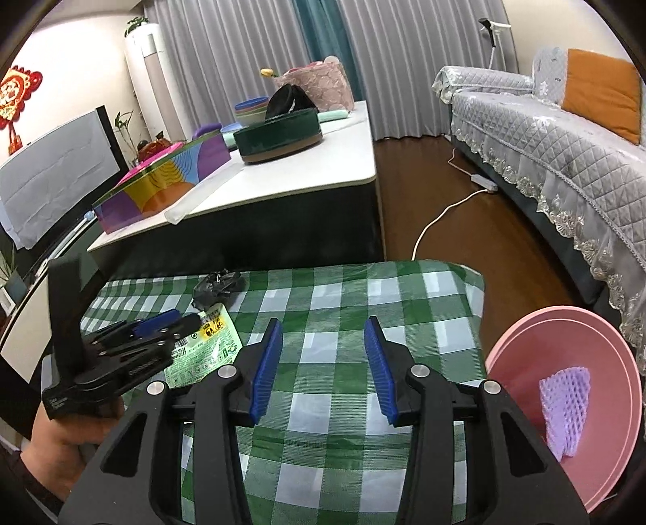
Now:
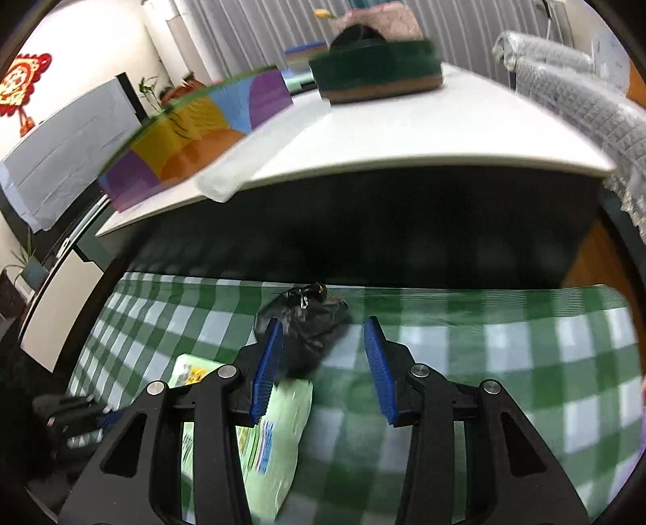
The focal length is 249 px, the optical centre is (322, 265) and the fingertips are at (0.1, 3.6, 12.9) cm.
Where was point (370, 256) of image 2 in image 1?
[263, 254]
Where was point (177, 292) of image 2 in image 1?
[147, 289]
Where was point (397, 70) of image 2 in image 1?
[285, 139]
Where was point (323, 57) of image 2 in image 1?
[240, 133]
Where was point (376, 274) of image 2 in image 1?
[268, 263]
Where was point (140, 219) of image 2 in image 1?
[125, 237]
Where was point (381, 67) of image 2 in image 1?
[274, 138]
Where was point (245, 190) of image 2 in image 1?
[187, 218]
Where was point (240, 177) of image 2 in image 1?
[185, 212]
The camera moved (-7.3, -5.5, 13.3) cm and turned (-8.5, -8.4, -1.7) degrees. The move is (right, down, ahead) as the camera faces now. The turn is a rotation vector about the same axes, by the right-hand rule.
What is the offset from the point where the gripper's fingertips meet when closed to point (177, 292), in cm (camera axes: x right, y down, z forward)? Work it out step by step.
Match in image 1: (147, 289)
Lens distortion: large, but it mostly cancels out here
Corrected for the turn = (147, 289) rotated by (8.5, 8.4, 1.7) degrees = (197, 247)
Shift in y = 247 - 292 = -45 px
Pixels from centre = 247 - 265 = -18 px
Depth = (focal length * move down - pixels from centre * move ahead) / shift = (249 * (-5.5) - (-18) * 13.3) / (-45) = (-1369.5 - (-239.4)) / (-45) = -1130.1 / (-45) = 25.1 cm
Right of the camera ~ -16.9 cm
Down from the camera ~ 3.2 cm
From the fingertips = (right, down, depth) - fingertips = (-16.9, 3.2, 25.1) - (0.1, 3.6, 12.9) = (-17.0, -0.4, 12.2) cm
Between the fingers? no
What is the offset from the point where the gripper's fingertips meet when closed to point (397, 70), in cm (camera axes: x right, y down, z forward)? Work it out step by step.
Match in image 1: (285, 139)
Lens distortion: too large to triangulate
Depth ~ 16.7 cm
Right of the camera ~ 6.8 cm
Down from the camera ~ -17.7 cm
From the fingertips = (right, down, depth) - fingertips = (6.8, -17.7, 16.7) - (0.1, 3.6, 12.9) = (6.7, -21.3, 3.8) cm
Between the fingers? no
